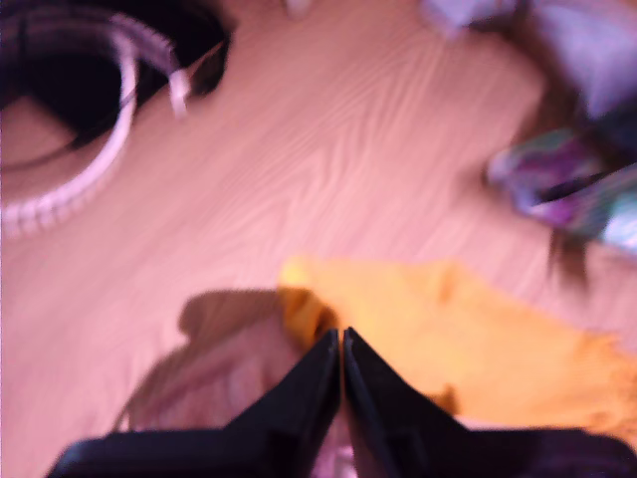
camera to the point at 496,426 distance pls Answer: 0.279 meters.
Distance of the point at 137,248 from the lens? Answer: Roughly 0.338 meters from the viewpoint.
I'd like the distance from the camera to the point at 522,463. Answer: 0.052 meters or so.
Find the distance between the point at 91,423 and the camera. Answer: Estimated at 0.284 meters.
